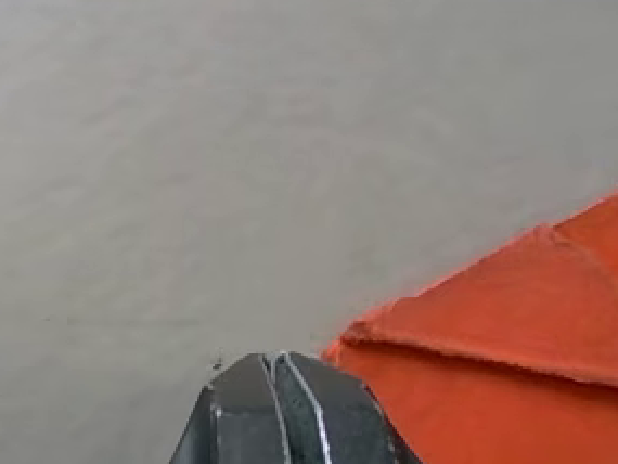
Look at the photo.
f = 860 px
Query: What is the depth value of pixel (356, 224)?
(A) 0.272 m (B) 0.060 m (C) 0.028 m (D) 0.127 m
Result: D
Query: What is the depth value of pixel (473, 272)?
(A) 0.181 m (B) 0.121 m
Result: B
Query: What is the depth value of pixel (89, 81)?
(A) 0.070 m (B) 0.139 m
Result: B
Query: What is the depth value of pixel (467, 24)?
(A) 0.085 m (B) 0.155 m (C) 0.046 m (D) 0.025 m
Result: B
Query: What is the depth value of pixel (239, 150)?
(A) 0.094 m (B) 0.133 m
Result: B
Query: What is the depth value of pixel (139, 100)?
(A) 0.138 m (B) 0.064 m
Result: A
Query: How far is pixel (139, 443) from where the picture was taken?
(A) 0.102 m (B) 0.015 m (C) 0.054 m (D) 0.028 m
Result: A
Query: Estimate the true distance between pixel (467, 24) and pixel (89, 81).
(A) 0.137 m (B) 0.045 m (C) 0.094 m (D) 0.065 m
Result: D
